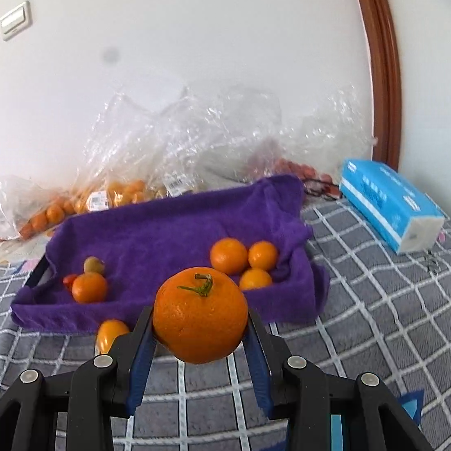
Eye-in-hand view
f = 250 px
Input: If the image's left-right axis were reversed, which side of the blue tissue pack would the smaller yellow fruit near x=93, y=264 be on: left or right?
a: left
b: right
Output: b
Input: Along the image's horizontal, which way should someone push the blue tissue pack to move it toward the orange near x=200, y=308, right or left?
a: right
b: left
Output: b
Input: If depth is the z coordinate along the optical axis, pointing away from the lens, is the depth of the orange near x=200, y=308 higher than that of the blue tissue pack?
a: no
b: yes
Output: a
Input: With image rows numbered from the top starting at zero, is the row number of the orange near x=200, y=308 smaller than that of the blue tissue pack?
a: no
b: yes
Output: a
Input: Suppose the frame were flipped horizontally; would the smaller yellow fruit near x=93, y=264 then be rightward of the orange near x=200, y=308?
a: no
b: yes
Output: b
